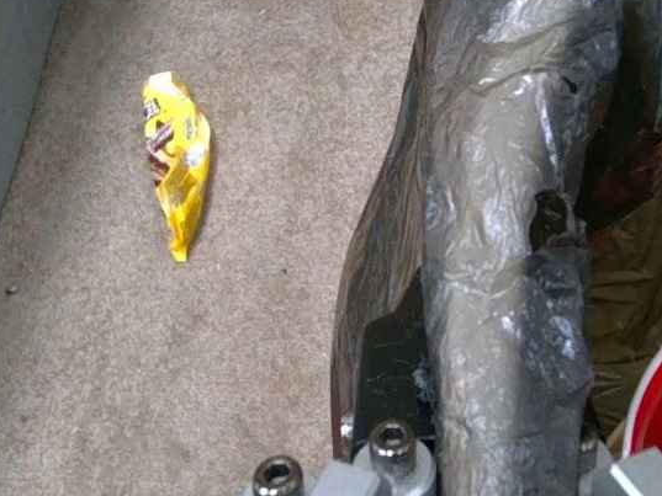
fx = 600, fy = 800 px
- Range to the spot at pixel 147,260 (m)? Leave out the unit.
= 0.648
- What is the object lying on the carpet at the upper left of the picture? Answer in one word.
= Wrapper
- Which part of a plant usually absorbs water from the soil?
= The roots
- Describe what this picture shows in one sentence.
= A crumpled yellow wrapper lies on a beige carpet, next to a gripper with metal bolts and a part wrapped in shiny grey plastic.
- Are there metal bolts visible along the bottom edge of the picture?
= Yes, there are.
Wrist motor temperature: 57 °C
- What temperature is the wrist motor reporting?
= The wrist motor is reporting 57 °C.
